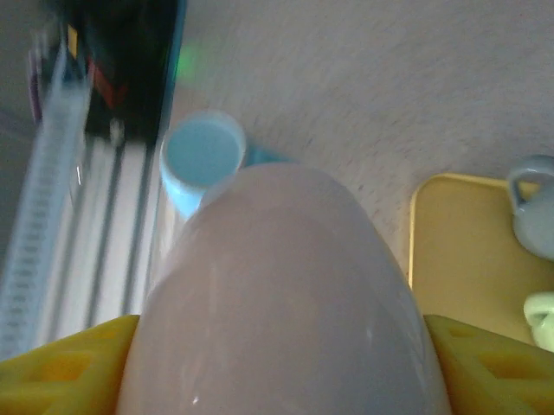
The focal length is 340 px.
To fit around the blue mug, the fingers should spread 0.064 metres.
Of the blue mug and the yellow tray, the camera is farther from the yellow tray.
